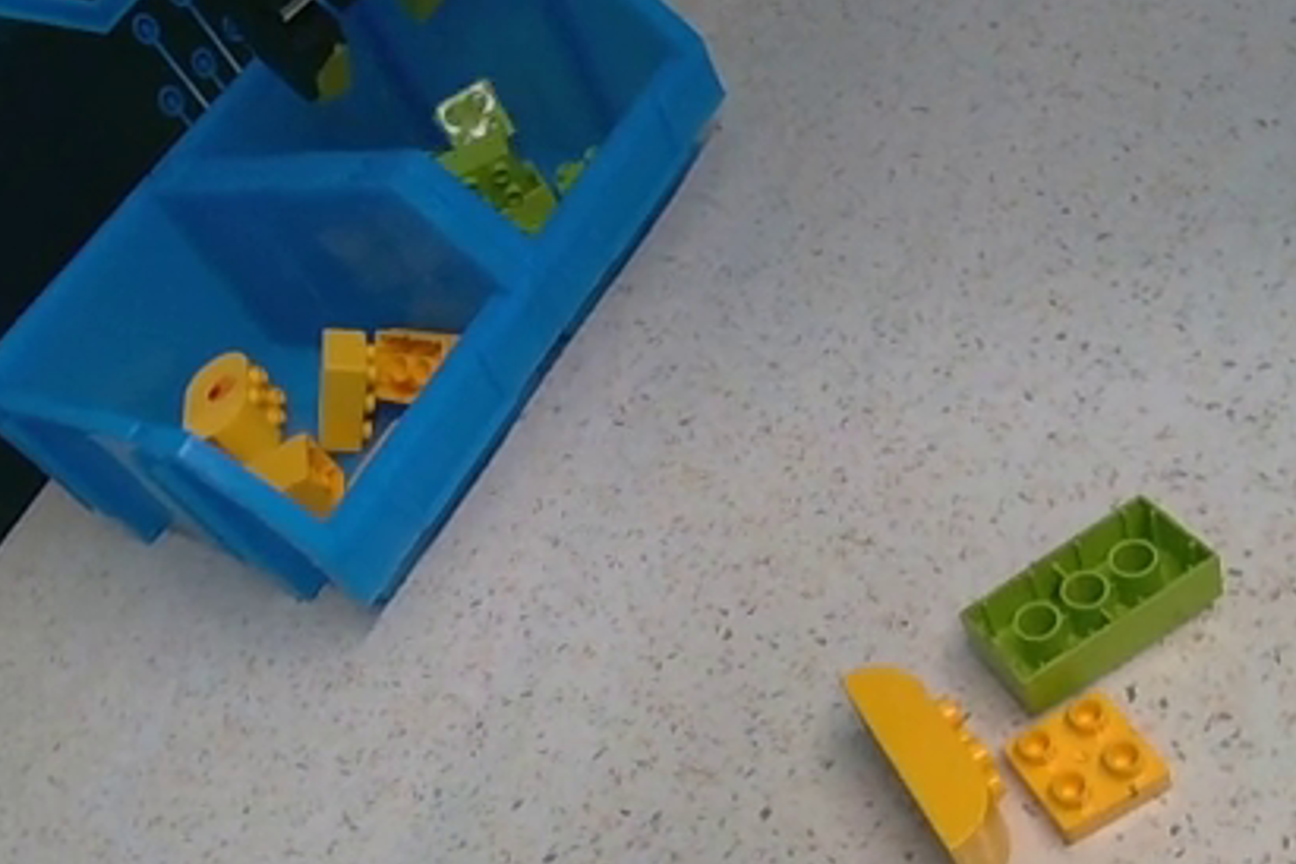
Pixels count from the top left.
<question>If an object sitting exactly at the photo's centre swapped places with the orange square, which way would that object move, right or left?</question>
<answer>right</answer>
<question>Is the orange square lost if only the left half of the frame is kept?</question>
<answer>yes</answer>
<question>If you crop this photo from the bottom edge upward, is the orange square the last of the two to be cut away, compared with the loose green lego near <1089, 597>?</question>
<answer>no</answer>
